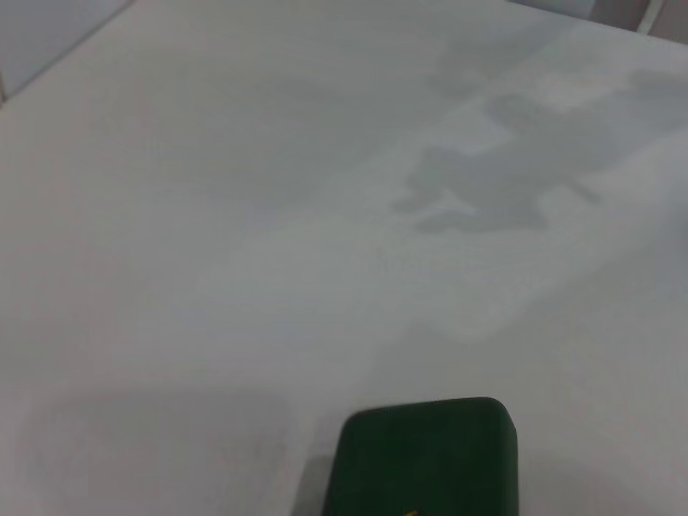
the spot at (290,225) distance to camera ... 0.376 metres
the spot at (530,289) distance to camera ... 0.368 metres
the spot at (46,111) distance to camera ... 0.417 metres
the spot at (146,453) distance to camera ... 0.263 metres
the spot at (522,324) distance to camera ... 0.347 metres
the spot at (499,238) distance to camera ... 0.396 metres
